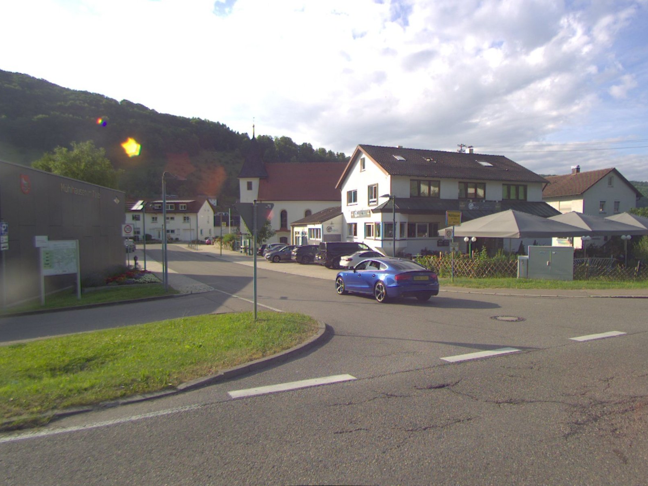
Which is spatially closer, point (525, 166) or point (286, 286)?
point (286, 286)

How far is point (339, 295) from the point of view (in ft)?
45.4

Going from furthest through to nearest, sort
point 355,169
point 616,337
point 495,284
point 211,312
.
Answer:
point 355,169
point 495,284
point 211,312
point 616,337

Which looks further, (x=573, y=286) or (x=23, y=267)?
(x=23, y=267)

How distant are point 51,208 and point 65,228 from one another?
1.77 meters

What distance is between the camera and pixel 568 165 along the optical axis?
4709 centimetres

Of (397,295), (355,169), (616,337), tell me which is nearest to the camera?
(616,337)

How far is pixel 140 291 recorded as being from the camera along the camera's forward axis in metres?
16.0

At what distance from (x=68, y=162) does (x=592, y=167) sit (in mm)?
64475

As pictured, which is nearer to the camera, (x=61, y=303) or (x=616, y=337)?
(x=616, y=337)

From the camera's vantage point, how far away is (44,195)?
19.7 meters

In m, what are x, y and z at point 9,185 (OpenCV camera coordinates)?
(-13.10, -2.30, 16.90)

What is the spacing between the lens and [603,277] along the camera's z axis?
1695cm

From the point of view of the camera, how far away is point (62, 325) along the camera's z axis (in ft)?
36.1

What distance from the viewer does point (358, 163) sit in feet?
120

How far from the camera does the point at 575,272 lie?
18.4 metres

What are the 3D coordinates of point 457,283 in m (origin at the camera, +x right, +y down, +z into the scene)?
(5.98, 1.74, 17.76)

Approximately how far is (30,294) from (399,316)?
17795mm

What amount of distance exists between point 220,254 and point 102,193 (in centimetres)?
1866

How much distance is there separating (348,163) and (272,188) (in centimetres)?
2859

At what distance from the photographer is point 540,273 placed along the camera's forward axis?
1853 cm

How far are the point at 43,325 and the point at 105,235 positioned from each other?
1761 centimetres

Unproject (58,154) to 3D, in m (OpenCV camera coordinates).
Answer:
(-35.04, -11.29, 53.44)
